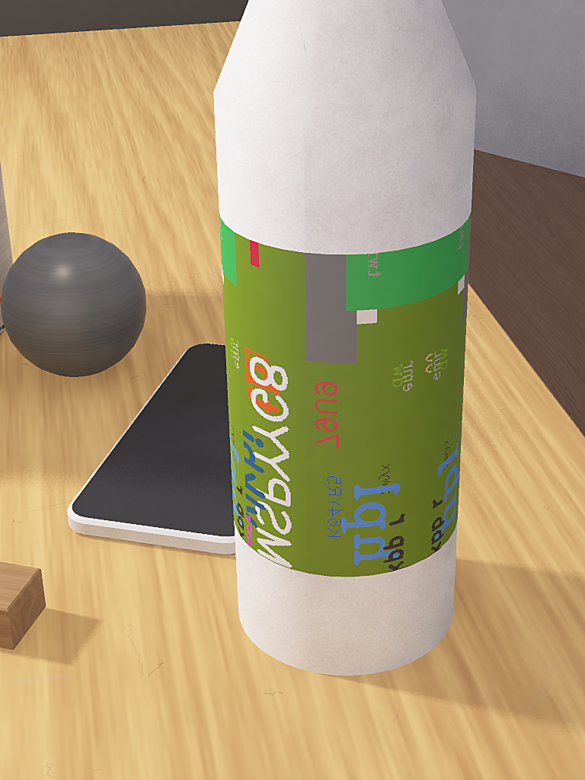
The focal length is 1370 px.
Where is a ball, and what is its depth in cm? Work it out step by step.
Location: (73, 304)
Opposite edges: (73, 232), (73, 376)
Apparent size = 376 - 232 = 144 px
Real size ~ 6.5 cm
Depth = focal length * real size / apparent size = 1370 * 6.5 / 144 = 61.8 cm
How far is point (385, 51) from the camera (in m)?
0.364
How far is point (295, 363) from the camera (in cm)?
40.1
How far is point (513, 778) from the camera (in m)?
0.410
